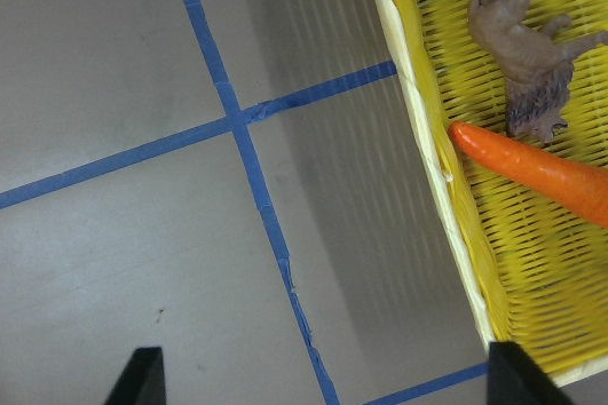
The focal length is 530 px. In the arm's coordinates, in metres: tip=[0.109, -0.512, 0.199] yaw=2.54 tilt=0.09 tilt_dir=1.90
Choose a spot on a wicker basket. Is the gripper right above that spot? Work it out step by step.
Wicker basket: pixel (551, 284)
Going straight down, the gripper lands at: (280, 205)
Offset right in the picture ≈ 0.186 m
Offset up in the picture ≈ -0.060 m
Picture right, in the arm's axes = (cos(yaw), sin(yaw)) = (cos(2.54), sin(2.54)) = (-0.824, 0.566)
Picture up, in the arm's axes = (-sin(yaw), cos(yaw)) = (-0.566, -0.824)
Move = offset right × picture right + offset up × picture up = 0.186 × (-0.824, 0.566) + (-0.060) × (-0.566, -0.824) = (-0.119, 0.155) m
Target = tip + move = (0.109, -0.512) + (-0.119, 0.155) = (-0.010, -0.357) m
Length of the move = √((-0.119)² + 0.155²) = 0.195 m
Lined up (within 0.02 m)? 0.195 ≥ 0.02, so no
